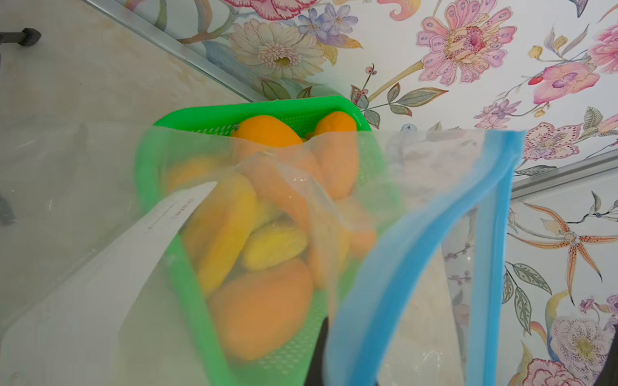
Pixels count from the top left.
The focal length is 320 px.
how far past the point at 165,86 is the point at 250,55, depth-wise
Measure in centimeters. Leave out the unit.
6.7
what is distance of the point at 166,82 to the camera
Measure in centimeters. Leave out the unit.
40.6
Need to know the nearer one: the point at 319,75 or the point at 573,274.
point at 319,75
I want to know how far the point at 142,80 is from the camera. Measure in centimeters. Leave out the unit.
38.8
What depth does the camera see the point at 610,261 at, in centimeters? Leave out the unit.
61.5
The point at 142,80 and the point at 250,55: distance, in centimeters? Leave out the unit.
15.2
